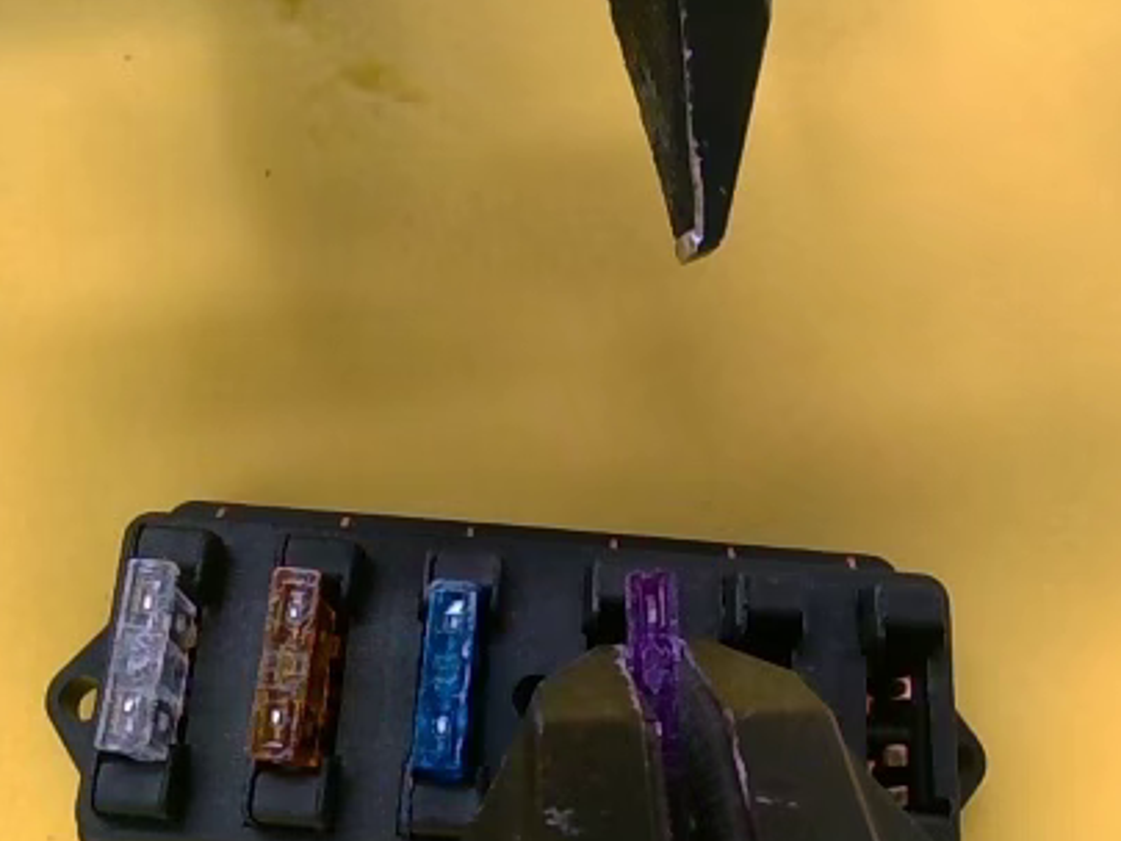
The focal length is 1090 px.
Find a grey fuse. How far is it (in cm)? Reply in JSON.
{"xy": [148, 657], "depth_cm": 11.3}
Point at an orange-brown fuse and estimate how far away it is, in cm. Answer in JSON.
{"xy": [294, 668], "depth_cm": 11.4}
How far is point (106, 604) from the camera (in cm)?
13.8
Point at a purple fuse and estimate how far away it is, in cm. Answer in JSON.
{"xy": [654, 651], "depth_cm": 10.1}
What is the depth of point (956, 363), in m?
0.156
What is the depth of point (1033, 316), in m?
0.159
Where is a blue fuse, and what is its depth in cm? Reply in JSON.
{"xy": [452, 681], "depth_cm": 11.5}
